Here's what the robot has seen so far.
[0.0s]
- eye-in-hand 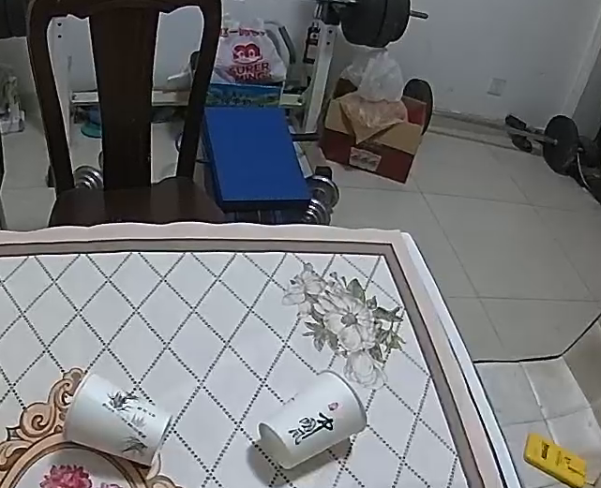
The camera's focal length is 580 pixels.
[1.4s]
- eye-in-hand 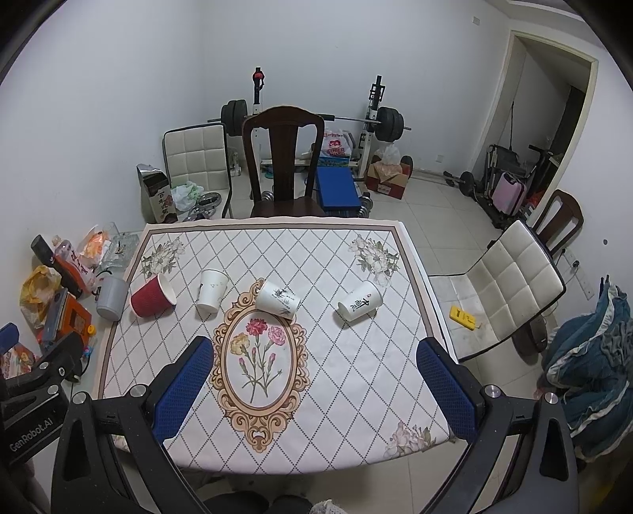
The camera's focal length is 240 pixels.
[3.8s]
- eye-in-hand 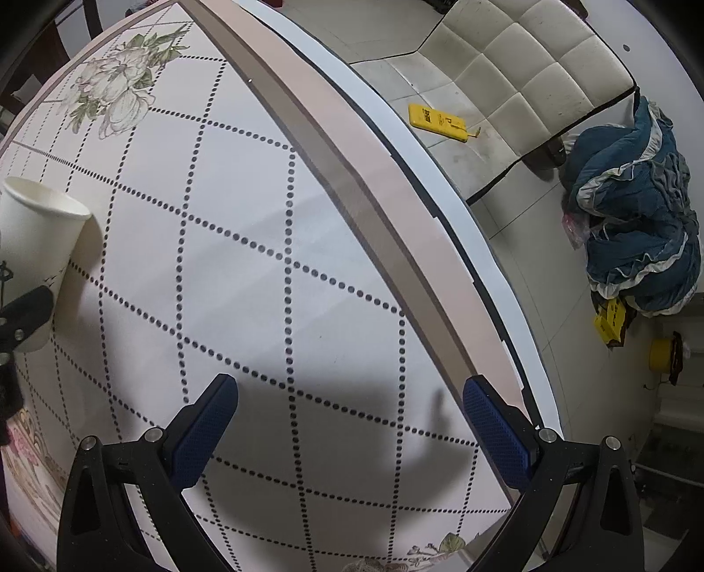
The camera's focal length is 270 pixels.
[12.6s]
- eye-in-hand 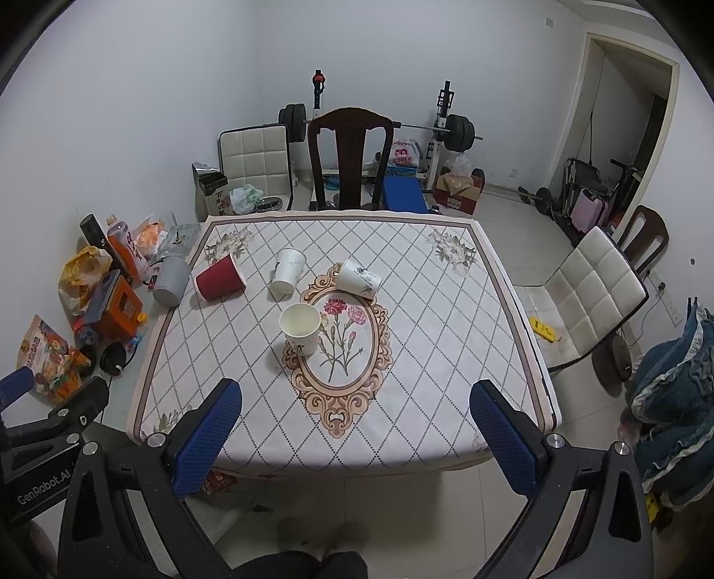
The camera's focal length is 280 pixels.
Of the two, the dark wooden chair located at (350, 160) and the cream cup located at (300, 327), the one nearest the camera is the cream cup.
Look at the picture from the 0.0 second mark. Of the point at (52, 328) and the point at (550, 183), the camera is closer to the point at (52, 328).
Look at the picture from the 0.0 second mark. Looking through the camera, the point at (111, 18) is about 1.16 m away.
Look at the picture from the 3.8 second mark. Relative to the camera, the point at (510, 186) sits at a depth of 1.03 m.
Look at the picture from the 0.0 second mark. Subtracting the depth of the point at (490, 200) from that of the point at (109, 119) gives -1.22 m.
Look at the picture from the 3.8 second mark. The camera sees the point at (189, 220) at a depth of 0.12 m.
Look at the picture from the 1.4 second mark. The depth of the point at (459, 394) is 0.07 m.
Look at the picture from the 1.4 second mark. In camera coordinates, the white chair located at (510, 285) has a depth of 0.81 m.
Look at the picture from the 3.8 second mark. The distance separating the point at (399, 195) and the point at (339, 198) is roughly 0.03 m.
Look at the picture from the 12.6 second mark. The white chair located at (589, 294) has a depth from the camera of 0.82 m.
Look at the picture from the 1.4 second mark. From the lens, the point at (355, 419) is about 0.43 m away.
